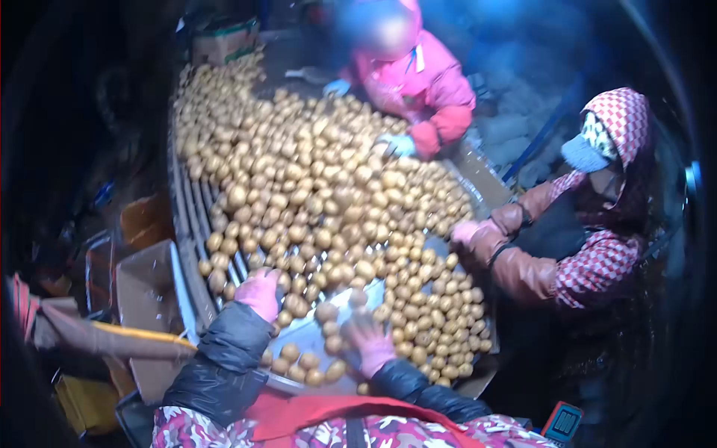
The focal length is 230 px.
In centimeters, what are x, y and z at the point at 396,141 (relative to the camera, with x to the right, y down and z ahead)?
(15.2, -26.2, 72.9)

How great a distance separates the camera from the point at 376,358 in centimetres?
43.9

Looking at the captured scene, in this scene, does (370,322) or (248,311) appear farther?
(370,322)

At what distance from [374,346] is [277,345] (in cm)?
22.4

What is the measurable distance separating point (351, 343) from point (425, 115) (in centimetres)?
80.8

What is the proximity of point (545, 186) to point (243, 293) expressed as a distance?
3.002ft

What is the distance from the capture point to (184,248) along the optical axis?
469mm

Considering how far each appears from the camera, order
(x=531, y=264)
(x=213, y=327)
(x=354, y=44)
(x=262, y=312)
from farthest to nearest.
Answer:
(x=354, y=44) → (x=531, y=264) → (x=262, y=312) → (x=213, y=327)

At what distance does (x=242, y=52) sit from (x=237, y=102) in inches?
23.84

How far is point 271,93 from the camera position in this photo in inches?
37.51

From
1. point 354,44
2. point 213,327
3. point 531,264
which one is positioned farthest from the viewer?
point 354,44

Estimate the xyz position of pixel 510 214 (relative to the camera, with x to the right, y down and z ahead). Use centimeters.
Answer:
(53.8, -1.9, 64.4)

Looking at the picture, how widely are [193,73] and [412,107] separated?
128.8 centimetres

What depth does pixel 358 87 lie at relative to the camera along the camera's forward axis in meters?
0.877

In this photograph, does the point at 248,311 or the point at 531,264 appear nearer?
the point at 248,311

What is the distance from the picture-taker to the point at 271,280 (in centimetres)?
40.0

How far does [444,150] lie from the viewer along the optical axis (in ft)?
3.501

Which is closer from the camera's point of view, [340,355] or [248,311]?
[248,311]

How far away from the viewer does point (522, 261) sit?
42.0 cm

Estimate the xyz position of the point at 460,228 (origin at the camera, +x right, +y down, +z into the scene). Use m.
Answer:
(0.346, 0.026, 0.674)

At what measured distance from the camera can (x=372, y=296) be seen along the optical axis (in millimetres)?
589

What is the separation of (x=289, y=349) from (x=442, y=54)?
0.973 m

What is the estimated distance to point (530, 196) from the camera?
1.977 feet
